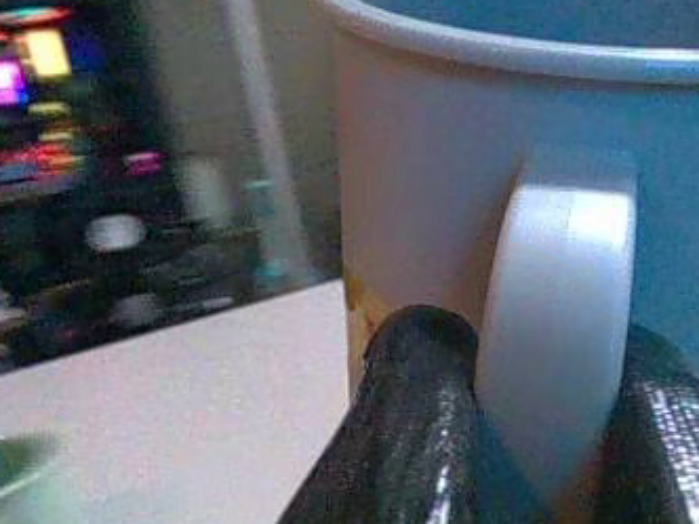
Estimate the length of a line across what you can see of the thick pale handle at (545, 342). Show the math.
Real size ≈ 1.3 cm
Edges: (480, 334), (622, 352)
Size in pixels = √((622 - 480)² + (352 - 334)²) = 143 px
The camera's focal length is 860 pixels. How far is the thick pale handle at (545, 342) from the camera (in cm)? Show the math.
Depth = focal length × real size / size in pixels = 860 × 1.3 / 143 = 7.8 cm
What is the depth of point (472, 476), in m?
0.07
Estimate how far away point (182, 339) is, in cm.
79.1
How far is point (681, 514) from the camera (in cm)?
6.2
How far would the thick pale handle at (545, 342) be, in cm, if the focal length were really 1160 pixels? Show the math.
Depth = focal length × real size / size in pixels = 1160 × 1.3 / 143 = 10.5 cm
